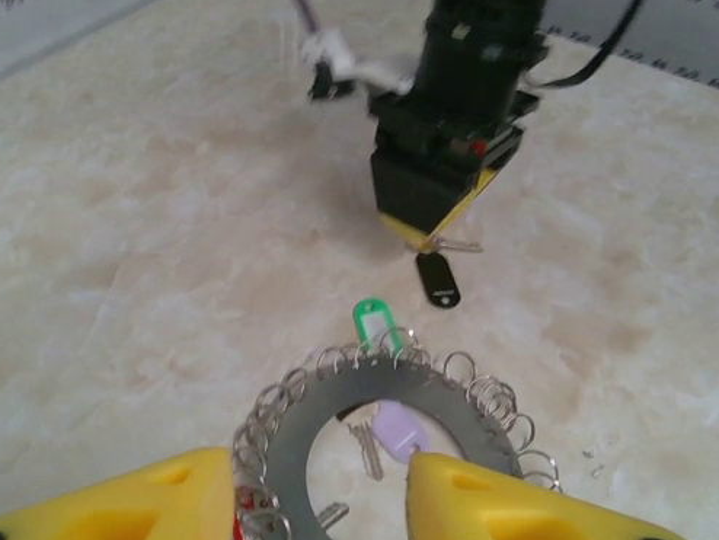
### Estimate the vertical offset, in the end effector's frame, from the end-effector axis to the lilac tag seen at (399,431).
14.5 centimetres down

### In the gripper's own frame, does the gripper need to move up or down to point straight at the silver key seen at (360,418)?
down

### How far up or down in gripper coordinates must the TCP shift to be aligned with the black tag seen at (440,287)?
10.2 centimetres down

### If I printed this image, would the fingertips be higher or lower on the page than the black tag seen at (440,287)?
lower

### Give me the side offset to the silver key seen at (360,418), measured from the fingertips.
2.2 centimetres to the right

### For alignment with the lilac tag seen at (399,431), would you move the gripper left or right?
right

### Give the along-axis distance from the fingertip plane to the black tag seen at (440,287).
roughly 26.2 centimetres

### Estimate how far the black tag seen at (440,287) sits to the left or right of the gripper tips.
7.8 centimetres to the right

